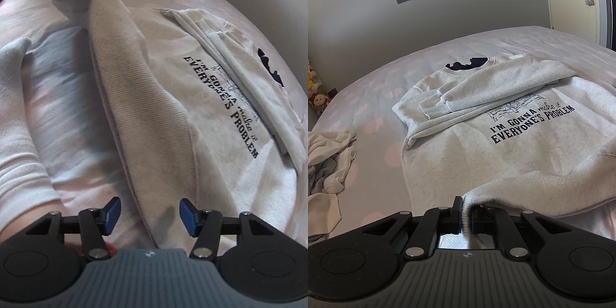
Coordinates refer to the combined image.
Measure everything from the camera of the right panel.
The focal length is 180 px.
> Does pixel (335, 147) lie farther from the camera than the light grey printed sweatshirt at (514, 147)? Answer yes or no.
Yes
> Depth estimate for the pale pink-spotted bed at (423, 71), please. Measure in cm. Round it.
67 cm
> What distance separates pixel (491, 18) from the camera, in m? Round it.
1.59 m
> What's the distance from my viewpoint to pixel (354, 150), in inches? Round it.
16 in
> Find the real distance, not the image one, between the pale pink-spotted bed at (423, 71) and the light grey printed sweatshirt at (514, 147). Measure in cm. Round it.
57 cm
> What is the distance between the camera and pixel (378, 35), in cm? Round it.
142 cm
